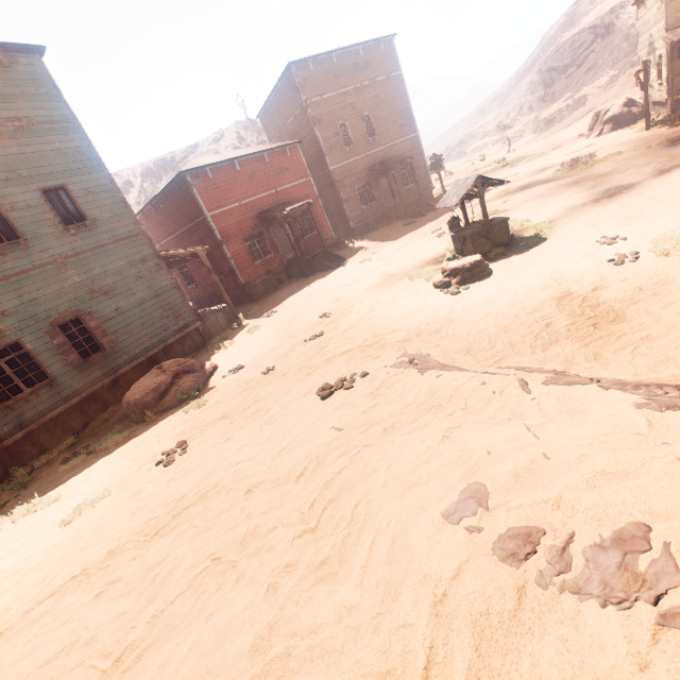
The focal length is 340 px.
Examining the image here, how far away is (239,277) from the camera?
18.4 m

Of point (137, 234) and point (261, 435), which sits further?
point (137, 234)

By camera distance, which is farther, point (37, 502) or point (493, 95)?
point (493, 95)

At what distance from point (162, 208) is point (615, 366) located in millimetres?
21910

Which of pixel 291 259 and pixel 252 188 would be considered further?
pixel 291 259

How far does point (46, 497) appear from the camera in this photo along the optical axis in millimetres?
6551

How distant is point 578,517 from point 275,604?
156 centimetres

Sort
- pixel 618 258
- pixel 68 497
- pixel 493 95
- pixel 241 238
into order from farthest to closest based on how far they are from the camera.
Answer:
pixel 493 95, pixel 241 238, pixel 618 258, pixel 68 497

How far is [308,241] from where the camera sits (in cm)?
2178

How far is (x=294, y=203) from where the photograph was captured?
19.2 metres

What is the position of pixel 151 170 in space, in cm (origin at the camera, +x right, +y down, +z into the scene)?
(-3288, -2955, 5928)

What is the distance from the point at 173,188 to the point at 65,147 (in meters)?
6.37

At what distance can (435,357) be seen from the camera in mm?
6309

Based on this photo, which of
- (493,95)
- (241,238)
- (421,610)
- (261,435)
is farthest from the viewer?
(493,95)

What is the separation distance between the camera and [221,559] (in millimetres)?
2504

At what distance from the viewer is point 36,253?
418 inches

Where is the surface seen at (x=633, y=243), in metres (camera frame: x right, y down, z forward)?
(6.58, -2.15, 7.61)

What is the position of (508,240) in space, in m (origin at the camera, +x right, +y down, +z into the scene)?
(5.42, -3.20, 10.94)

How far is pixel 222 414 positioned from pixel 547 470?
19.9 ft

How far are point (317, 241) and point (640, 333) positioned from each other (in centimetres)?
1930

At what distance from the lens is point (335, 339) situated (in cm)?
925

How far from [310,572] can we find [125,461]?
6.12 meters

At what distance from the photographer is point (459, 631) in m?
1.20
